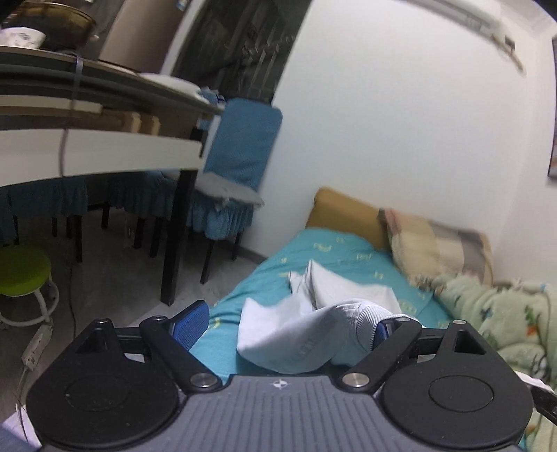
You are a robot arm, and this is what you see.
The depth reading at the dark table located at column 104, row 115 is 426 millimeters.
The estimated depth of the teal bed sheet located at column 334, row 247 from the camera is 998 millimeters.
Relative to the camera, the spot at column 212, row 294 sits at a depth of 1194 millimeters.
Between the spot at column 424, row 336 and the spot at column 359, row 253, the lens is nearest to the spot at column 424, row 336.
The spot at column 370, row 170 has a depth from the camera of 1274 millimeters.
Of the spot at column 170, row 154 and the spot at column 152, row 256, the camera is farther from the spot at column 152, row 256.
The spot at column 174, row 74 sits 1552 millimeters from the camera.
